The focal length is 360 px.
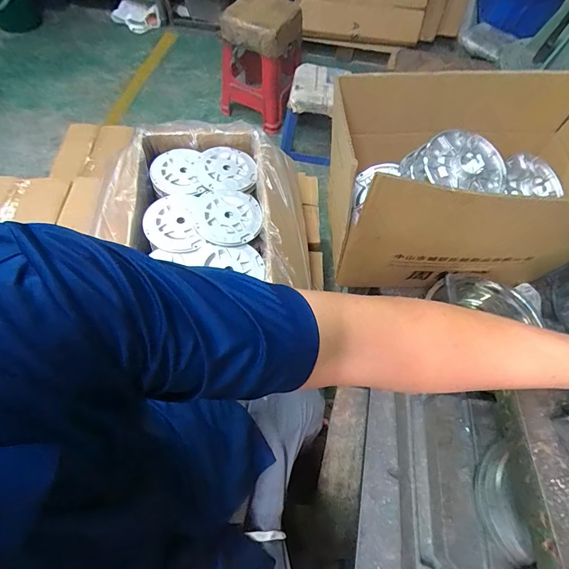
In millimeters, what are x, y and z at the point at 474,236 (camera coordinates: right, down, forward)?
(316, -80, 598)

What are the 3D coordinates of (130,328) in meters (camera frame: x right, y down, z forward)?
(-0.090, 0.026, 0.211)

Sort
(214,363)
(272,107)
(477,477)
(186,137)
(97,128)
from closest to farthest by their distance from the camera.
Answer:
(214,363) → (477,477) → (186,137) → (97,128) → (272,107)

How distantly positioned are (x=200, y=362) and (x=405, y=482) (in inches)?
20.40

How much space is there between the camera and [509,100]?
64.7 cm

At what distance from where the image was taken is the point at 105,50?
85.02 inches

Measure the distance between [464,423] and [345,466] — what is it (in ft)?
1.511

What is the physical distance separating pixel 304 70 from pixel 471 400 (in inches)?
60.80

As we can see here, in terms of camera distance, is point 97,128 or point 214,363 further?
point 97,128

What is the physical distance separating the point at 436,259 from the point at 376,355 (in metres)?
0.449

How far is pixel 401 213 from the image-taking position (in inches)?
22.93

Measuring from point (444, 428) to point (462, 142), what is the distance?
0.464 metres

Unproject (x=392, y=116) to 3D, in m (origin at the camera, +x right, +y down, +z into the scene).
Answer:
(0.210, -0.325, 0.696)

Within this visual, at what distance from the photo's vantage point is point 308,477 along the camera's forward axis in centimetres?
103.1

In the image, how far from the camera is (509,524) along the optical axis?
0.482 metres

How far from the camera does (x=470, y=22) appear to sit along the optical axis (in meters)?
2.030

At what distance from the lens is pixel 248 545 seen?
526 mm

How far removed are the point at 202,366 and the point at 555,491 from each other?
0.340 meters

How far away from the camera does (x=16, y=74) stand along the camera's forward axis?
2.099 meters

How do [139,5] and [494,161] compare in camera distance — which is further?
[139,5]

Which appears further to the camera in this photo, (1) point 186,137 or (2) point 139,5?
(2) point 139,5

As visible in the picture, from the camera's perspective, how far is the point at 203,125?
2.725 feet

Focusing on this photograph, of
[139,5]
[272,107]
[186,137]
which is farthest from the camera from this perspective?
[139,5]
